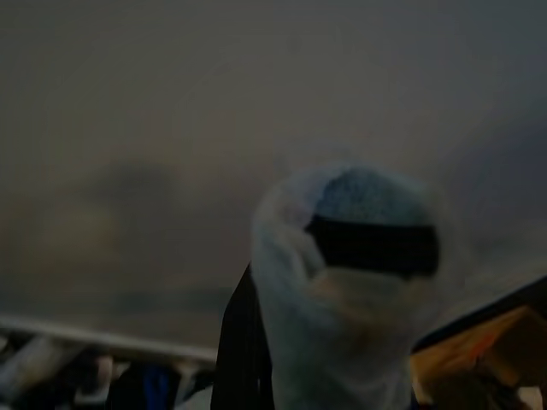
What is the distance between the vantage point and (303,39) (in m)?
0.20

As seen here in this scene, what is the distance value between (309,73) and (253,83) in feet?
0.12

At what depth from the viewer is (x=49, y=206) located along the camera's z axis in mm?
306

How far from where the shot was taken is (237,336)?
0.231 ft

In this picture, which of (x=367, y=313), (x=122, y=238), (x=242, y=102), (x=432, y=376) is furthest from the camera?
(x=432, y=376)

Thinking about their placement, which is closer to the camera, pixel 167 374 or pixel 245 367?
pixel 245 367

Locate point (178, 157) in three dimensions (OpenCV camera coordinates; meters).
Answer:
(-0.075, -0.034, 0.262)

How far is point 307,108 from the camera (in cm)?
23.0

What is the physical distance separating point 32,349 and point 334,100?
1.739ft

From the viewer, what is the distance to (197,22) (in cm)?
19.4

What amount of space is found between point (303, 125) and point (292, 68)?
0.04 m

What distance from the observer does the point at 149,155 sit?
26.2 cm

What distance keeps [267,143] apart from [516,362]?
989mm

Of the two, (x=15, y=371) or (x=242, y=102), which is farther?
(x=15, y=371)

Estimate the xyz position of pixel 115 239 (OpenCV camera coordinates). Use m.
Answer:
(-0.158, 0.036, 0.339)

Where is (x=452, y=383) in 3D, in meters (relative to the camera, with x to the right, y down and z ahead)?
(0.426, 0.446, 0.855)

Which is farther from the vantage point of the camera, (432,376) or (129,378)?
(432,376)

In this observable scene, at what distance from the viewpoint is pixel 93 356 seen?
0.55 meters

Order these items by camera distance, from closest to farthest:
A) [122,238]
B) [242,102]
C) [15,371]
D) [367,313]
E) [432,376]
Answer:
[367,313], [242,102], [122,238], [15,371], [432,376]

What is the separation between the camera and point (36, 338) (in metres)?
0.49

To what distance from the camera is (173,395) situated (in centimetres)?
56.9

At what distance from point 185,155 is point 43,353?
1.376 feet

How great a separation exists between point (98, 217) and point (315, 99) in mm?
223
